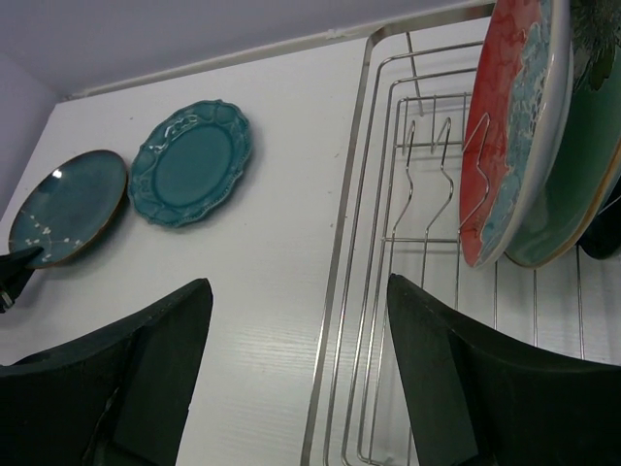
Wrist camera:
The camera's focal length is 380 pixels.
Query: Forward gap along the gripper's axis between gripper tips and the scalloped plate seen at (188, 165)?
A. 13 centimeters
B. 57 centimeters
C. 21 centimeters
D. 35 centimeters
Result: D. 35 centimeters
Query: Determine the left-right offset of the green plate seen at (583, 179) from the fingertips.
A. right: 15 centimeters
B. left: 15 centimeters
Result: A. right: 15 centimeters
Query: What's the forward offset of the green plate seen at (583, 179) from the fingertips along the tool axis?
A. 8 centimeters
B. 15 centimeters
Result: A. 8 centimeters
